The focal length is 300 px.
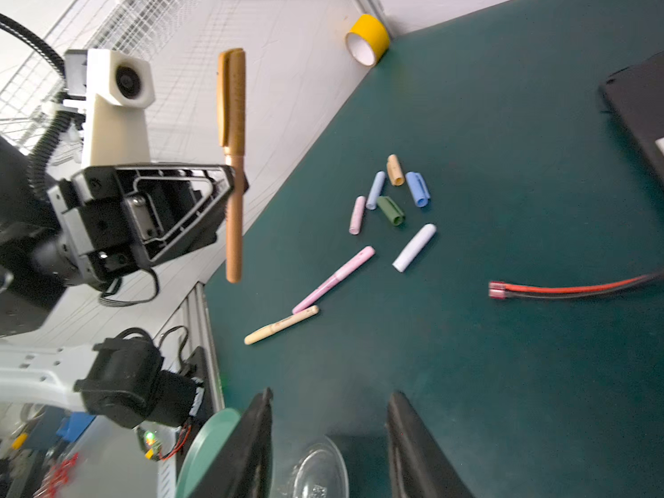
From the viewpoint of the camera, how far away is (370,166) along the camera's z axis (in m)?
0.485

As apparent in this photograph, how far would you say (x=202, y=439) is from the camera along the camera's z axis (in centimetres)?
23.6

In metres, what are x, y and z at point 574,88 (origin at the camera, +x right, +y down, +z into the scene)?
(0.248, -0.155, 0.305)

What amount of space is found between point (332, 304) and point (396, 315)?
95 mm

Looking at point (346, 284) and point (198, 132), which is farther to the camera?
point (198, 132)

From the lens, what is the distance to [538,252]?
0.250 metres

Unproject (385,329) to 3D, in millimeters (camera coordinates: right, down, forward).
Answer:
(55, 76, 311)

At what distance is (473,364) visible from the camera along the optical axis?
24.2 centimetres

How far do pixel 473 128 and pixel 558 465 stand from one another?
1.068 ft

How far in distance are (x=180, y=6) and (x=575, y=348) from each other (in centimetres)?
72.6

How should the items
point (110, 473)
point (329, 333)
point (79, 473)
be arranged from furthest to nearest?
point (79, 473) → point (110, 473) → point (329, 333)

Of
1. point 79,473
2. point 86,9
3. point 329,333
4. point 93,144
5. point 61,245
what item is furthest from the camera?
point 79,473

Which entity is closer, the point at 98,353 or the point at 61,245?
the point at 61,245

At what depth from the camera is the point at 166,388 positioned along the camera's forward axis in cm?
41.9

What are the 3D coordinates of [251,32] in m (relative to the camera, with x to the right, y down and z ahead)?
(-0.167, -0.421, 0.604)

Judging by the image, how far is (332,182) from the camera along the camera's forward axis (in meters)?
0.539

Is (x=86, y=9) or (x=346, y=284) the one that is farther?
(x=86, y=9)

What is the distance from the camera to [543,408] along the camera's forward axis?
0.202m

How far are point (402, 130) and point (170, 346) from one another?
0.609 metres

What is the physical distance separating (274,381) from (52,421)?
2.578 ft

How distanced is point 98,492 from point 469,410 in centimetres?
65.8

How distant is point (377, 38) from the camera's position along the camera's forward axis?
64.3 cm

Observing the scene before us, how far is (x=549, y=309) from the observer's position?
0.226m
